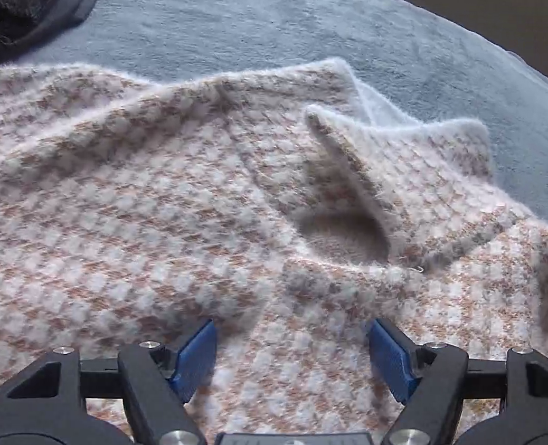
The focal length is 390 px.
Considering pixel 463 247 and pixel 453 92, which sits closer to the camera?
pixel 463 247

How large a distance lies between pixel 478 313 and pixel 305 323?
0.250ft

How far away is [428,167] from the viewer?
211 millimetres

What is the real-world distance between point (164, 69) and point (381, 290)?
8.36 inches

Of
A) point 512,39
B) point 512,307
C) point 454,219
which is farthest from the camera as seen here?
point 512,39

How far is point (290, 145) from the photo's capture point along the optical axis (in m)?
0.21

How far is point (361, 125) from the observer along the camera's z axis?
0.22 metres

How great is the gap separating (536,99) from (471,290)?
1.350 feet

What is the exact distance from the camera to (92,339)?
0.430ft

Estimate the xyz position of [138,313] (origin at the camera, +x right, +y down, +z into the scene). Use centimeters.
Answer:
(-5.2, 3.4, 14.1)

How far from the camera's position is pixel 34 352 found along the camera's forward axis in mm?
122

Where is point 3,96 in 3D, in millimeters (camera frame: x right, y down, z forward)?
(-168, -78, 193)

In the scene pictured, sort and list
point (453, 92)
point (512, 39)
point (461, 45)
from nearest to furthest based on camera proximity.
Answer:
point (453, 92) → point (461, 45) → point (512, 39)

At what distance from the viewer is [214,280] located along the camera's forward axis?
156mm

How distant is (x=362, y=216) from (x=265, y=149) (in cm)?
6.2

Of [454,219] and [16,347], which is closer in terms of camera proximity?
[16,347]

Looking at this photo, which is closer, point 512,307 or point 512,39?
point 512,307

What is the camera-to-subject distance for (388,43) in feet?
1.22

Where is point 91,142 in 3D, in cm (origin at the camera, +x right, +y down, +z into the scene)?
(-9.1, -4.0, 17.8)

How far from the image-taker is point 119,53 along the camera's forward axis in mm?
264

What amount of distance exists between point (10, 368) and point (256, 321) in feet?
0.33

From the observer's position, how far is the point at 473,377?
0.08 metres

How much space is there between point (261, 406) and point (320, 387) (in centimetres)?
2.4
